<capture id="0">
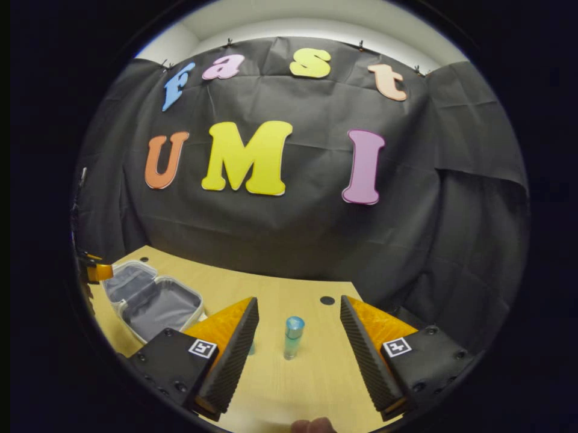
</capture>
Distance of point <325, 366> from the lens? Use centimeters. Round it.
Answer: 33 centimetres.
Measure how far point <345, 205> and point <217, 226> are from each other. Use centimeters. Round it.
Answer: 51 centimetres.
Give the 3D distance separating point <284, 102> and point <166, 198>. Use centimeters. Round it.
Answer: 65 centimetres.
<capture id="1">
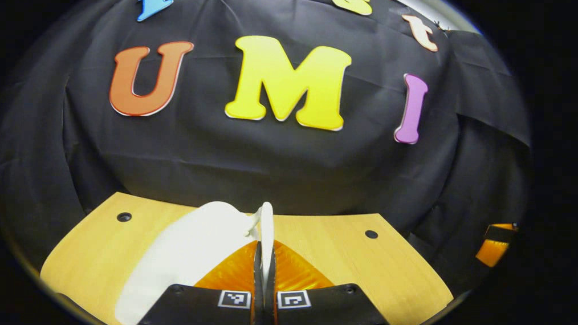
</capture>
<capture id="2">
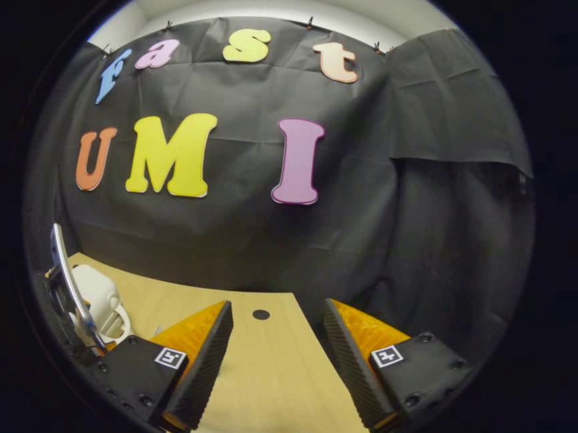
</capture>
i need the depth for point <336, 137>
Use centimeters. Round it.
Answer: 72 centimetres.
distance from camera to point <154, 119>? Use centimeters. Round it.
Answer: 59 centimetres.
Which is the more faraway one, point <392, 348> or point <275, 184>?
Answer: Point <275, 184>.
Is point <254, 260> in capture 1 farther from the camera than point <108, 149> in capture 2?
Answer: No.
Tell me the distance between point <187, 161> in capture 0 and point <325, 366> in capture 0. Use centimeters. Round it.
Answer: 92 centimetres.
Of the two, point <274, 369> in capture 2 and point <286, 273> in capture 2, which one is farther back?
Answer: Point <286, 273> in capture 2.
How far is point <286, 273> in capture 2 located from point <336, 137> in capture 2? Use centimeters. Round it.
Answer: 58 centimetres.
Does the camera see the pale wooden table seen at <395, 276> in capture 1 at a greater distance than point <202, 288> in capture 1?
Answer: Yes.
